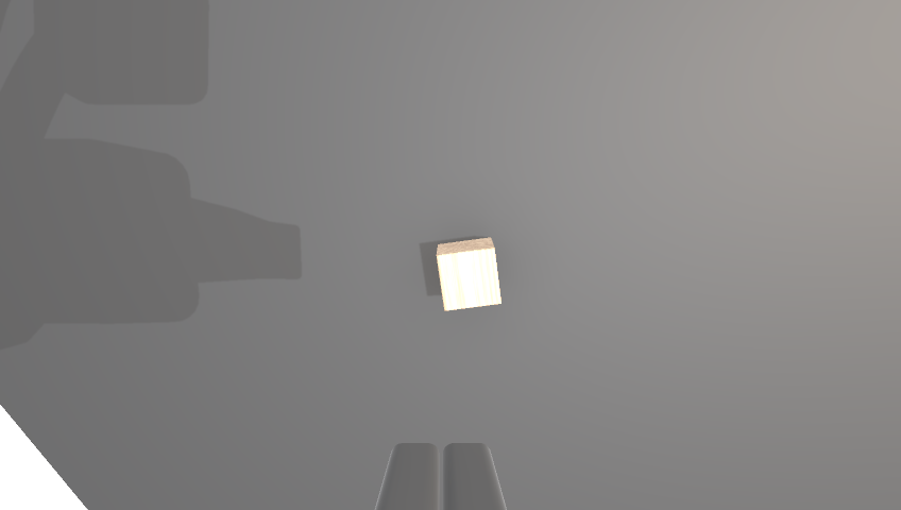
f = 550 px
To line the gripper up with the cube near [469, 274], it needs to move 1.4cm right.
For the fingertips to be even with the cube near [469, 274], the arm must advance 18.2cm.
The remaining forward travel before the fingers are even with the point at [712, 237] is 20.8cm.
Lining my fingers up with the point at [23, 260] takes a sideways move of 23.6cm left.
Straight-line range from the fingertips to the point at [895, 323]: 33.3cm.
The axial distance from the jaws to the point at [23, 260] is 21.7cm.
